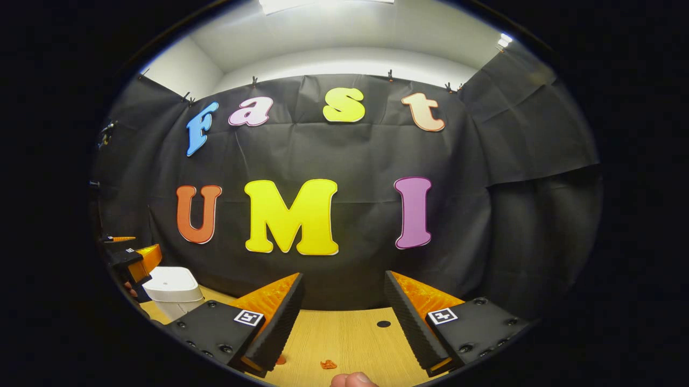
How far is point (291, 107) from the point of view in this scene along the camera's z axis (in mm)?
676

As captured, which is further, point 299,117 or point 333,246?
point 299,117

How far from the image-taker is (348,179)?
60.1 centimetres

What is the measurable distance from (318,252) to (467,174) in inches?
29.81

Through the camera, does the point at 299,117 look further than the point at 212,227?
Yes

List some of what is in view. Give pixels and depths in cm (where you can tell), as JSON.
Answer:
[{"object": "light wooden desktop", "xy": [350, 336]}, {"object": "bright light panel", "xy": [301, 0]}, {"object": "black cloth wall", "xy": [350, 156], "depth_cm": 63.2}]

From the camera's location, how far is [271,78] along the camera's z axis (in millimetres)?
693

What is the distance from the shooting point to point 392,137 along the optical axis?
2.236 feet

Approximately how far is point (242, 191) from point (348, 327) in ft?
2.349

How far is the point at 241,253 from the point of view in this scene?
21.07 inches

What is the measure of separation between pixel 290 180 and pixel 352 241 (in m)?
0.320

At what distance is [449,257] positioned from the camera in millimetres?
590

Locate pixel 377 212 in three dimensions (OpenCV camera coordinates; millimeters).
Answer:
(109, 53, 571)

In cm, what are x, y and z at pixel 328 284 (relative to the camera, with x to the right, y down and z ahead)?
(-6.2, 35.0, 55.0)

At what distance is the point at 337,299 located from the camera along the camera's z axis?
0.564 meters

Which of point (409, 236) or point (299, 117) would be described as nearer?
point (409, 236)

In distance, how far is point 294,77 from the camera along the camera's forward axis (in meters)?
0.694

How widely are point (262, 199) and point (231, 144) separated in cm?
33.8
